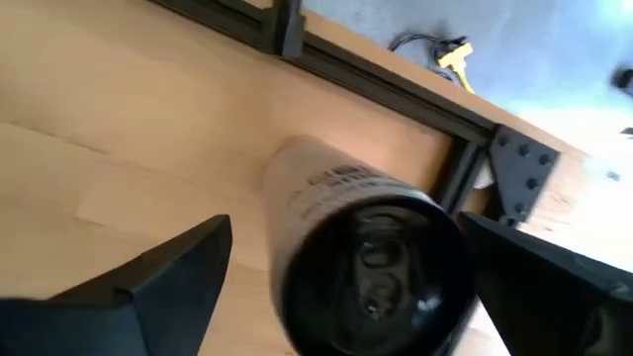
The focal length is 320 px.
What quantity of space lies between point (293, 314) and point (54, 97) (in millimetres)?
207

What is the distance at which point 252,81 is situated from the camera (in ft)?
0.710

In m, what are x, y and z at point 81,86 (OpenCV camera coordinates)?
(-0.145, -0.057, 0.200)

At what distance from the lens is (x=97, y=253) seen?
0.727ft

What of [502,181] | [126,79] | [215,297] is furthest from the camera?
[502,181]

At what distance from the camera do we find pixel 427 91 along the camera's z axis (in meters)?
0.226

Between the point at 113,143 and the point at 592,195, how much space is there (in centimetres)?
38.2

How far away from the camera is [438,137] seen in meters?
0.249

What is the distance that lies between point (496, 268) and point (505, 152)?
18.5cm

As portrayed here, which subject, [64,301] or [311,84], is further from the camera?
[311,84]

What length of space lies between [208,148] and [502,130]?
0.214 metres

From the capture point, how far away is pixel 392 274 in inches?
3.83

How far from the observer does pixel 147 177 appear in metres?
0.217

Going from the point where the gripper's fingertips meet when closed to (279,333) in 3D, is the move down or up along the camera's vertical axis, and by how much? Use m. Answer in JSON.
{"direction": "down", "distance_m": 0.108}

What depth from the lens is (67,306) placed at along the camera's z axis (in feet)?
0.145

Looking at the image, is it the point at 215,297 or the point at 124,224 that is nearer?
the point at 215,297

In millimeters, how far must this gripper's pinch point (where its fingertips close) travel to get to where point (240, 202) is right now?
138

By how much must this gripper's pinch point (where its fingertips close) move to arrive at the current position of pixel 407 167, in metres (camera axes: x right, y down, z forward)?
(0.061, -0.026, 0.140)

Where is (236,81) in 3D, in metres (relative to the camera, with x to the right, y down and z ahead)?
(-0.052, -0.064, 0.215)

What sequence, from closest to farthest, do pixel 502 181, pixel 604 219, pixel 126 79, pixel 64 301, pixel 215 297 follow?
pixel 64 301 → pixel 215 297 → pixel 126 79 → pixel 502 181 → pixel 604 219

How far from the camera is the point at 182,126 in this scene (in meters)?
0.215

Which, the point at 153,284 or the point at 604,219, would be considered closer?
the point at 153,284

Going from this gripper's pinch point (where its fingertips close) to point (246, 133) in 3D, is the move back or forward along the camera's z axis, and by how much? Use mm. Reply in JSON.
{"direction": "forward", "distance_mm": 114}

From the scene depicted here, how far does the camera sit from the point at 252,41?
0.667ft

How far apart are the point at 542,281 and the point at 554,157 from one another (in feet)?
0.735

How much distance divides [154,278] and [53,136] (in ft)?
0.647

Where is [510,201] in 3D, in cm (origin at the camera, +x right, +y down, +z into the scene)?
(15.1, 1.8, 24.8)
